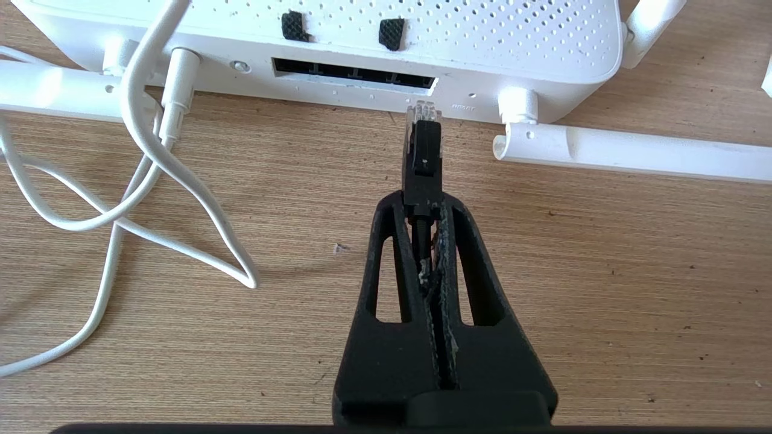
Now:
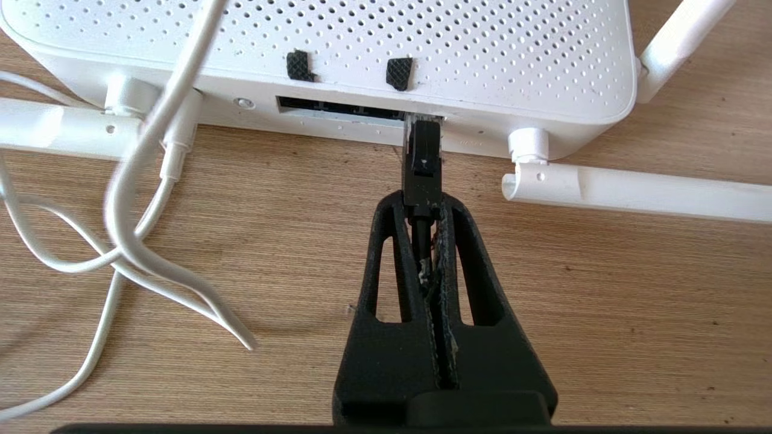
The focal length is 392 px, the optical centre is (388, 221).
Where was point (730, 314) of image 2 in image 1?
[706, 259]
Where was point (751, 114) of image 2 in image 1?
[729, 72]
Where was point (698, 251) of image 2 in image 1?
[677, 199]
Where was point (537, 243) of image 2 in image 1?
[521, 189]
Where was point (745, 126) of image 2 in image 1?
[724, 83]
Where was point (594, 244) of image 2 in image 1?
[576, 191]
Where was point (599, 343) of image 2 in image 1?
[580, 284]
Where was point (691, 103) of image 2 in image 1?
[671, 61]
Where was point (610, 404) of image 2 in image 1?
[590, 341]
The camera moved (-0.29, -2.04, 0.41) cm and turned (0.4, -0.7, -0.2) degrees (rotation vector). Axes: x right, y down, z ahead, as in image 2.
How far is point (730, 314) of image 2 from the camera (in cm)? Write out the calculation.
Match in image 1: (706, 259)
Lens distortion: small
Corrected for the turn = (706, 259) rotated by (-0.4, 0.7, 0.2) degrees = (714, 263)
Shift in y = 263 − 314 = -51 px
Pixels from centre = 263 − 221 = 42 px
Depth = (focal length × move down − pixels from centre × move ahead) / shift = (392 × (-2.04) − 42 × 0.41) / (-51) = (-799.68 − 17.22) / (-51) = -816.9 / (-51) = 16.0 cm
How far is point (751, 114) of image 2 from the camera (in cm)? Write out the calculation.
Match in image 1: (729, 72)
Lens distortion: small
Corrected for the turn = (729, 72) rotated by (-0.4, 0.7, 0.2) degrees = (737, 75)
Shift in y = 75 − 114 = -39 px
Pixels from centre = 75 − 221 = -146 px
Depth = (focal length × move down − pixels from centre × move ahead) / shift = (392 × (-2.04) − (-146) × 0.41) / (-39) = (-799.68 − (-59.86)) / (-39) = -739.82 / (-39) = 19.0 cm
